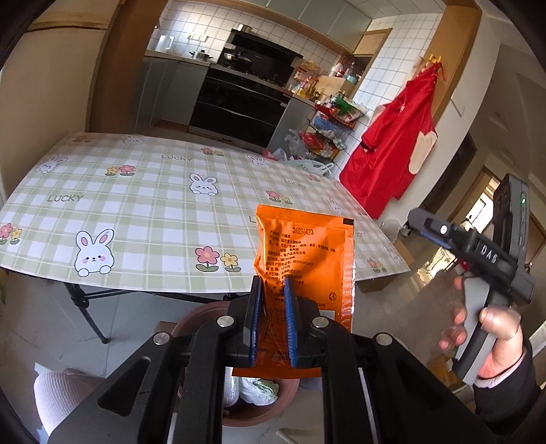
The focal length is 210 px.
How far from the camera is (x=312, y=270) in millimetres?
125

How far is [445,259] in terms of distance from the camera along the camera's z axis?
9.640 feet

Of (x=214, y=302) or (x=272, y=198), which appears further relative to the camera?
(x=272, y=198)

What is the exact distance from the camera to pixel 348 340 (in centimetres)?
6.7

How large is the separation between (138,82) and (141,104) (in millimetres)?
245

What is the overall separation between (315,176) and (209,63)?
167.1cm

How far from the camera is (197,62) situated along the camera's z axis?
147.0 centimetres

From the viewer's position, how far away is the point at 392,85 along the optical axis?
1.184 metres

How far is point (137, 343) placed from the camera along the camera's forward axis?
52.8 cm

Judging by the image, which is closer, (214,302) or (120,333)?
(214,302)

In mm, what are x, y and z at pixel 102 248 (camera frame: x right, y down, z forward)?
(-267, 33, 252)

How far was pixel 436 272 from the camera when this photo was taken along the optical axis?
7.530ft

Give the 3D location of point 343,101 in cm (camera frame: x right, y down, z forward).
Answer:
(59.4, -104.4, 144.6)

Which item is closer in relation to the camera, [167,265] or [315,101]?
[167,265]

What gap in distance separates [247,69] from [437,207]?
152.81 inches

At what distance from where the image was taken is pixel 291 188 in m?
0.699

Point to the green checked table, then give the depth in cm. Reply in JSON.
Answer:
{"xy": [143, 212], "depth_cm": 34.7}

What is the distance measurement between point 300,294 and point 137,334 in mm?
729
